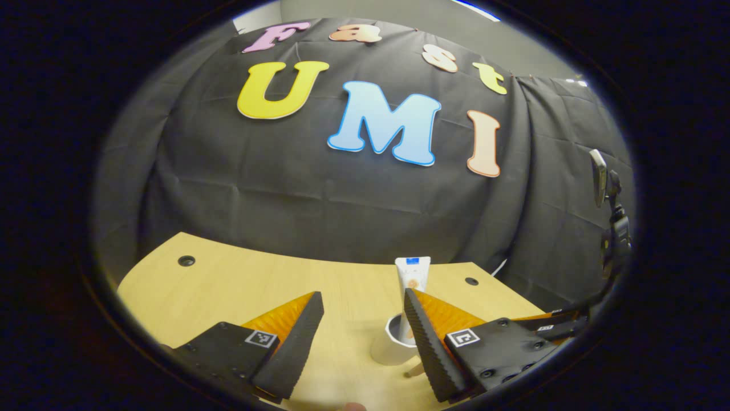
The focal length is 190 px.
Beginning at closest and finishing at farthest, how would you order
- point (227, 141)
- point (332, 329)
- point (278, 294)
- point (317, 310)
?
1. point (317, 310)
2. point (332, 329)
3. point (278, 294)
4. point (227, 141)

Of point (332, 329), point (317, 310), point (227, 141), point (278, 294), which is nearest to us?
point (317, 310)

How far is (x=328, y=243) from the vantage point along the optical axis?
0.66 meters

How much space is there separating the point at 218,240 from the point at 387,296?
717 mm

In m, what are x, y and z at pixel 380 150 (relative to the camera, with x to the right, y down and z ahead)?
(0.049, -0.244, 0.614)

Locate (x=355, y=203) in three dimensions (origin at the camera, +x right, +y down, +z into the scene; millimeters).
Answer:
(-41, -30, 636)

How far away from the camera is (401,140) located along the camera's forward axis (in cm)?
61.3

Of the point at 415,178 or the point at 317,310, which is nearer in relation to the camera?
the point at 317,310

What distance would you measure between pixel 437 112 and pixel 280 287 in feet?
2.75

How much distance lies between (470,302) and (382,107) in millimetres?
798

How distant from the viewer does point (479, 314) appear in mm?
353

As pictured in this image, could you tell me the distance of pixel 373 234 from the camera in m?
0.67

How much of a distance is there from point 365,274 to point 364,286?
60mm

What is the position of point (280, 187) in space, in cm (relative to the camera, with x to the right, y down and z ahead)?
(-30.3, -9.4, 58.7)

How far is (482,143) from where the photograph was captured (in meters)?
0.62

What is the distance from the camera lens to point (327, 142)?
57.8 centimetres

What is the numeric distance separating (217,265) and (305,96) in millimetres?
696

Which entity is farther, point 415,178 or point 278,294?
point 415,178

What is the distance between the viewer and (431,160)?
2.104 ft

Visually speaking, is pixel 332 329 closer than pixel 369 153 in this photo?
Yes

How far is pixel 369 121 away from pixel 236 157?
51.7 centimetres

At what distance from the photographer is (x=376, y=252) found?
690 millimetres

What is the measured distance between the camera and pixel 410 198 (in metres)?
0.66
